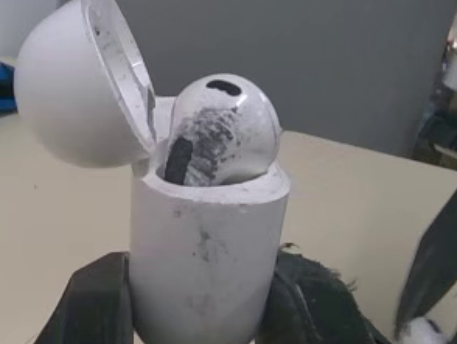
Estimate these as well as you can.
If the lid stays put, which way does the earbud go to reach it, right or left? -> left
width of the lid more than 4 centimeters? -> nope
